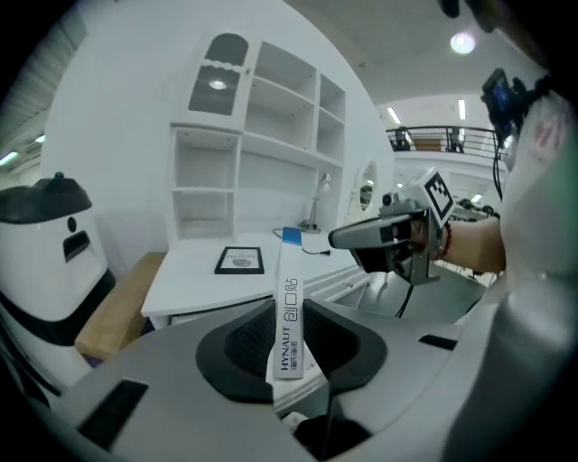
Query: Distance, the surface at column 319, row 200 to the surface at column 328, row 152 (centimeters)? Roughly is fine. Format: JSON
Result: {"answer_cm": 38}
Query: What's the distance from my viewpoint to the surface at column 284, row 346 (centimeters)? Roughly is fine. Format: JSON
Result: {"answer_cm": 9}
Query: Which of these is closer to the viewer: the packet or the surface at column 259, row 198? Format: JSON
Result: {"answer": "packet"}
